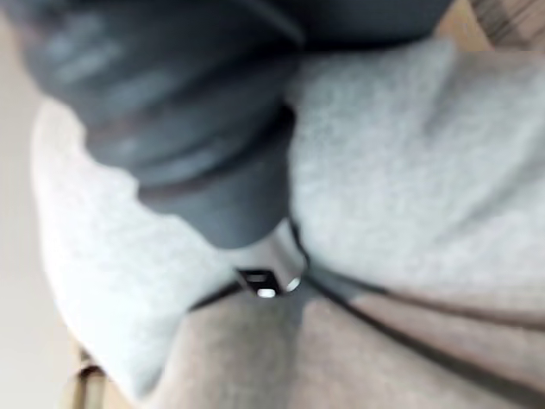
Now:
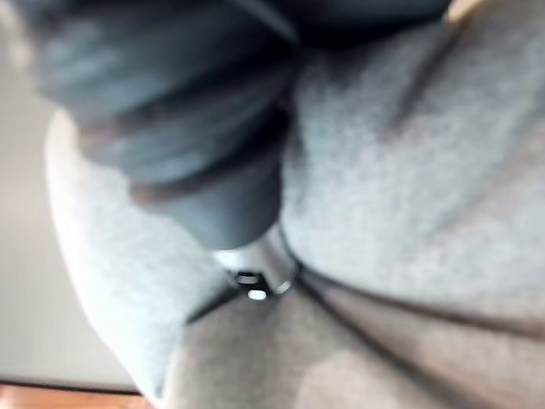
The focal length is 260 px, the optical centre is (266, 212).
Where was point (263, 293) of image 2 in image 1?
moved
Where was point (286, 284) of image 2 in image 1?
moved
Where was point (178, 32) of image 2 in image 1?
on the gripper
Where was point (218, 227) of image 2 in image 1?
moved
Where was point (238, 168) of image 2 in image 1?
moved
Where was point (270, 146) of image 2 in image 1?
on the gripper
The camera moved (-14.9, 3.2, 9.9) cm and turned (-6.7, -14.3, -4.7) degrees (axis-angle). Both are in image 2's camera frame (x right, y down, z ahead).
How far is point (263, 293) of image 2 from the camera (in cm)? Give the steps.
Same point in image 1: it moved, so can't triangulate
Depth ≈ 8.7 cm
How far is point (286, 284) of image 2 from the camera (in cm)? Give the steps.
Same point in image 1: it moved, so can't triangulate
Depth ≈ 8.8 cm
